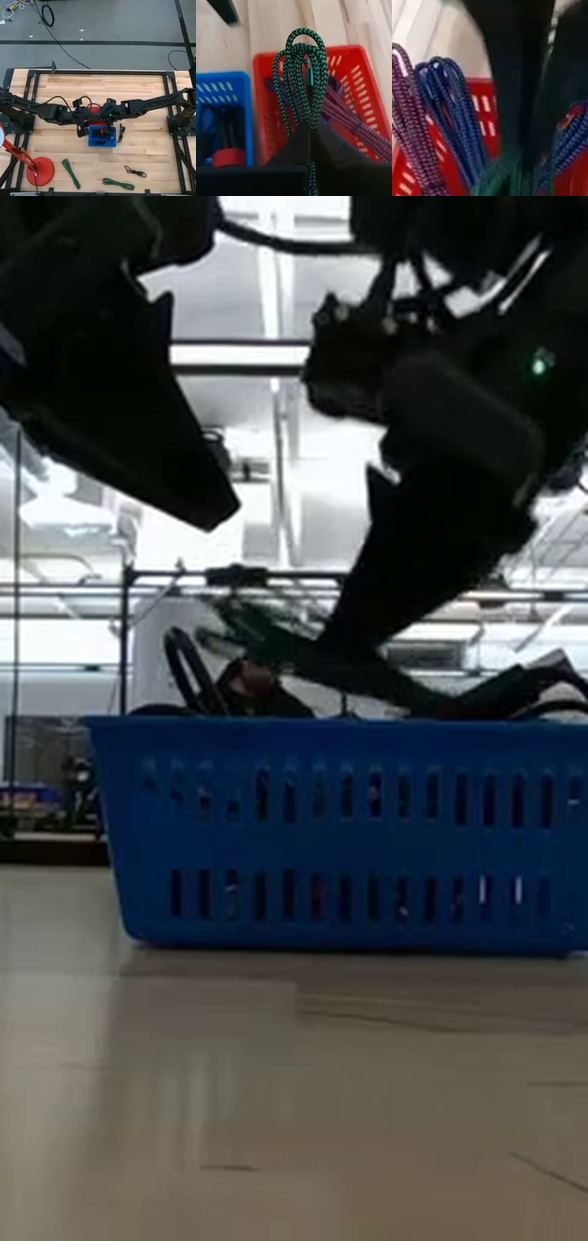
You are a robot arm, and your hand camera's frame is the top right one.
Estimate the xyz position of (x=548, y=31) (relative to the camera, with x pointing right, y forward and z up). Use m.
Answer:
(0.022, 0.168, 0.025)

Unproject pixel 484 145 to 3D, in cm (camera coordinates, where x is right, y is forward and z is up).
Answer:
(-0.3, 22.7, -2.6)

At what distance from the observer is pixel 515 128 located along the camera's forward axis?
0.526 feet

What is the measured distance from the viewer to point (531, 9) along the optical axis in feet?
0.478

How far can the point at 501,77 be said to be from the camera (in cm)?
15.3

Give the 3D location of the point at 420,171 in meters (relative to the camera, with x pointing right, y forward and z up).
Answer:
(-0.038, 0.226, -0.040)

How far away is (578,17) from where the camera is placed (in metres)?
0.127

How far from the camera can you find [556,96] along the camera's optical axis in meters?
0.149

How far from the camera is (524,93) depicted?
0.507 ft

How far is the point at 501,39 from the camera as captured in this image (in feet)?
0.474

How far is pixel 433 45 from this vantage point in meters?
0.357

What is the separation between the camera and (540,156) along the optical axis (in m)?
0.165
